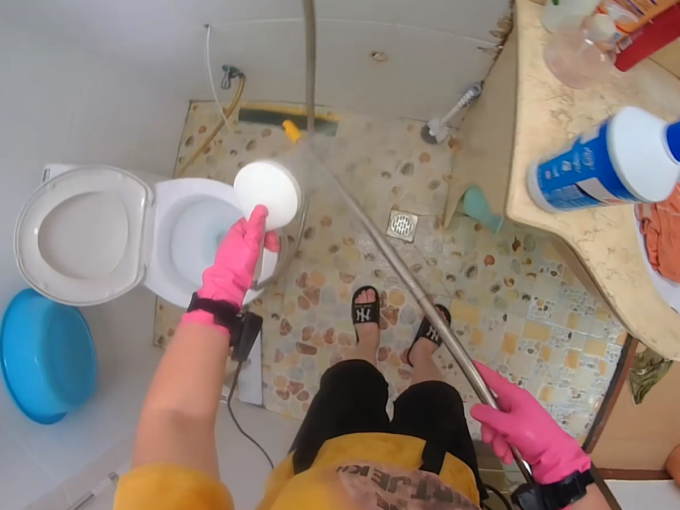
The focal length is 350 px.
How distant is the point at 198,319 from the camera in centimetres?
39.2

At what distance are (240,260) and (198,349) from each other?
0.137m

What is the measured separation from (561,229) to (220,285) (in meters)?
0.452

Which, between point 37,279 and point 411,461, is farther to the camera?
point 37,279

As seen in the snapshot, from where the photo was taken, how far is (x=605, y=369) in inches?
41.63

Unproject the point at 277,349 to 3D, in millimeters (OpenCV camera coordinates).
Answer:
(-233, 356, 1261)

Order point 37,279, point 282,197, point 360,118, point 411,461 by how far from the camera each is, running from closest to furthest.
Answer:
point 411,461 → point 282,197 → point 37,279 → point 360,118

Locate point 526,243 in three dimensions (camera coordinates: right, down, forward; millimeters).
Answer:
(651, -56, 1091)

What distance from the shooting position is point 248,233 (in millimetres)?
457

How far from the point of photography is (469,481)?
14.06 inches

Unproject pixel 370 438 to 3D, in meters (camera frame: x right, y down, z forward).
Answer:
(0.045, 0.247, 0.424)

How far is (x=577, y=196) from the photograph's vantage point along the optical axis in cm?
27.7

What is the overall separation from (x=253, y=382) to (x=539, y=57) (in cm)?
134.6

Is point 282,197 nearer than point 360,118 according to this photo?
Yes

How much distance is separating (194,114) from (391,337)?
46.36 inches

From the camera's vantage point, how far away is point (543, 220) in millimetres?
390

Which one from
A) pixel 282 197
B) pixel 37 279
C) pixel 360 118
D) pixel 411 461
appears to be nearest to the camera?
pixel 411 461

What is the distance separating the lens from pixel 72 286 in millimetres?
668

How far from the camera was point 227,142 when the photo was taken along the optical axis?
4.126 feet

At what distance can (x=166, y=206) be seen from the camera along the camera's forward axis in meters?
0.913

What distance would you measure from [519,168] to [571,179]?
129 mm

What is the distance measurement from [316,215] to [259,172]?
787 millimetres
